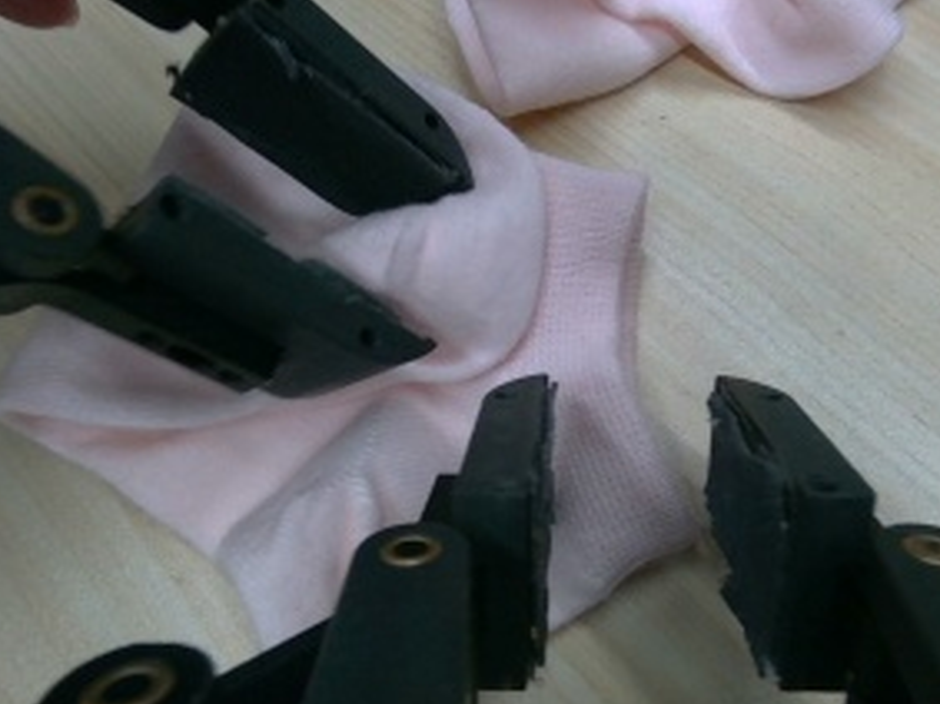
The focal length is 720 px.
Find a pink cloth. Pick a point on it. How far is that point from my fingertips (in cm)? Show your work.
Where the fingertips would meet: pixel (627, 433), depth ≈ 11.2 cm
Pink cloth: pixel (559, 48), depth ≈ 12.9 cm
Ahead = object depth - fingertip depth = 12.9 - 11.2 = 1.7 cm
Right of the fingertips ≈ -1.1 cm
Down from the fingertips ≈ -6.8 cm
Distance = √(ahead² + right² + down²) = √(1.7² + (-1.1)² + (-6.8)²) = 7.1 cm
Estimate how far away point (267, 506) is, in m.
0.115
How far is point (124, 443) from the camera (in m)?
0.121
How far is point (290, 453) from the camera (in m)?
0.120
